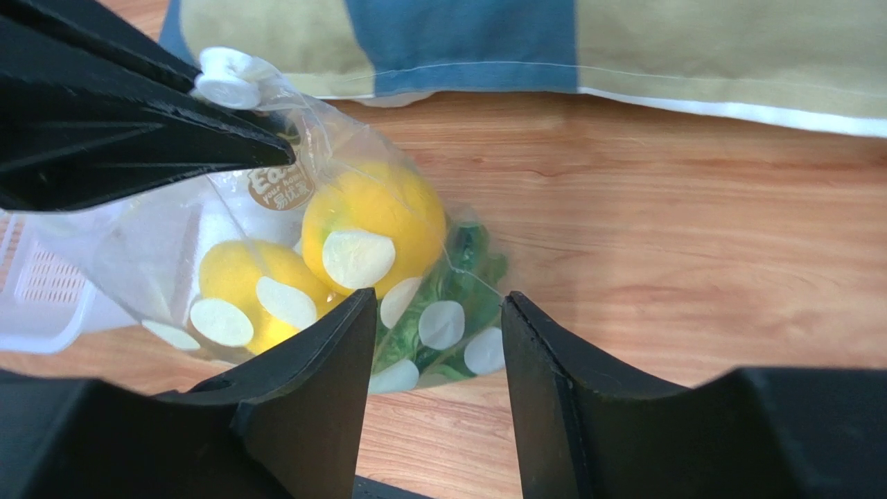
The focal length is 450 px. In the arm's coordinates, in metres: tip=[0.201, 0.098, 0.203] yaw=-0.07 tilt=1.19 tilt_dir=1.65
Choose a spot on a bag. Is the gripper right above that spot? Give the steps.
Bag: at (229, 254)
Going straight down, the gripper lands at: (532, 341)
Gap right in the picture ≈ -0.083 m
Gap up in the picture ≈ 0.021 m
Picture right, in the arm's axes = (cos(yaw), sin(yaw)) = (cos(-0.07), sin(-0.07)) = (0.998, -0.070)
Picture up, in the arm's axes = (-sin(yaw), cos(yaw)) = (0.070, 0.998)
Move = gap right × picture right + gap up × picture up = -0.083 × (0.998, -0.070) + 0.021 × (0.070, 0.998) = (-0.081, 0.027) m
Target = tip + move = (0.201, 0.098) + (-0.081, 0.027) = (0.120, 0.125) m
Length of the move = √((-0.081)² + 0.027²) = 0.085 m
Lined up (within 0.02 m)? 0.085 ≥ 0.02, so no
